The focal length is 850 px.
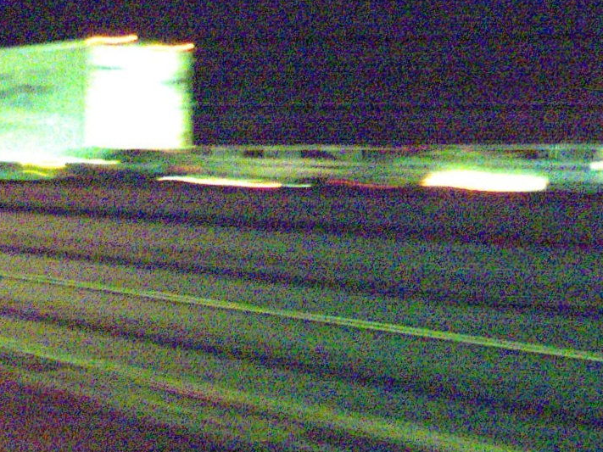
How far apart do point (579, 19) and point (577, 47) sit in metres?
3.61

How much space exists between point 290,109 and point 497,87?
19078 millimetres

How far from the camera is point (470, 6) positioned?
68.7 metres

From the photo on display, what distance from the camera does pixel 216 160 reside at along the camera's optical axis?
565 inches

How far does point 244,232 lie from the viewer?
3262mm

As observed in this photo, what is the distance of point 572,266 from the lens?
271cm

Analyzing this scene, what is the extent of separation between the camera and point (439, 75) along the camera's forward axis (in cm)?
6736

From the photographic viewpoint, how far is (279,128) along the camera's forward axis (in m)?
75.6

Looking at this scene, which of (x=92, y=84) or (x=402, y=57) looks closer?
(x=92, y=84)

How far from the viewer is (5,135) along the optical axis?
21202 mm

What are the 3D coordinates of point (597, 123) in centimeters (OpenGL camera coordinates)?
(2218, 789, -6977)

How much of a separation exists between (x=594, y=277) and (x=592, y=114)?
72.5 m

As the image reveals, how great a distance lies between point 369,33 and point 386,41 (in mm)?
1591

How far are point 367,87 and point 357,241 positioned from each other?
68691 millimetres

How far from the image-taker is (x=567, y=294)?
110 inches

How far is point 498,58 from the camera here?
7525cm

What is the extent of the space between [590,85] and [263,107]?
25.4m

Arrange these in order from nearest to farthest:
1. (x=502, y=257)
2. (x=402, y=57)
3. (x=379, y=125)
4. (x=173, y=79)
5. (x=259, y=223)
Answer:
(x=502, y=257) < (x=259, y=223) < (x=173, y=79) < (x=379, y=125) < (x=402, y=57)

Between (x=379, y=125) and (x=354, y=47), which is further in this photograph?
(x=354, y=47)

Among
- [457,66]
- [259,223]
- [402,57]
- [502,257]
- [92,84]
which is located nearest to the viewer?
[502,257]

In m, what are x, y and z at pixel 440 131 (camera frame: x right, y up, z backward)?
(8.64, 5.93, -56.17)

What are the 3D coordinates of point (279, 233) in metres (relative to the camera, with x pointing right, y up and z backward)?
(-0.09, -0.02, -3.19)

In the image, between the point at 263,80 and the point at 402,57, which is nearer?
the point at 263,80
